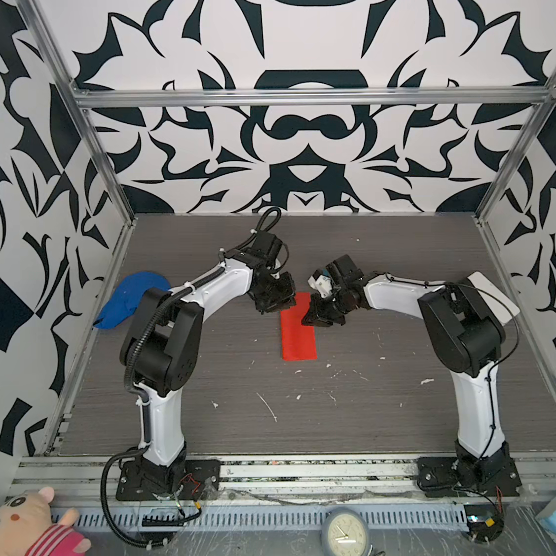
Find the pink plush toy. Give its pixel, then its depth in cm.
(27, 523), 64.3 cm
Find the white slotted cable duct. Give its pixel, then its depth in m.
(238, 516), 0.715 m
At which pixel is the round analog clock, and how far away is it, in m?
(345, 531), 0.663 m
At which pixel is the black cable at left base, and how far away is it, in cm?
(100, 484), 70.2 cm
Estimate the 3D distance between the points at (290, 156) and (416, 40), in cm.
43.4
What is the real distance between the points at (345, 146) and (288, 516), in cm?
91.5
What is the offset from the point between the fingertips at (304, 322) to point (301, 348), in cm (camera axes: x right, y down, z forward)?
-1.0, 5.8, -4.4
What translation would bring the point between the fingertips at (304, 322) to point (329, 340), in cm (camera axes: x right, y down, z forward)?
6.4, 4.2, -2.8
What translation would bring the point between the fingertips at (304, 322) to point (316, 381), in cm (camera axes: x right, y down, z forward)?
2.5, 12.4, -9.3
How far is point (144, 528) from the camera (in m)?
0.715
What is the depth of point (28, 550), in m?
0.630
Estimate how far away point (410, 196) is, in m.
1.250
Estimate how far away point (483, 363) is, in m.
0.584
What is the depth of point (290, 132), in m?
1.063
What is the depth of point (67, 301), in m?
0.959
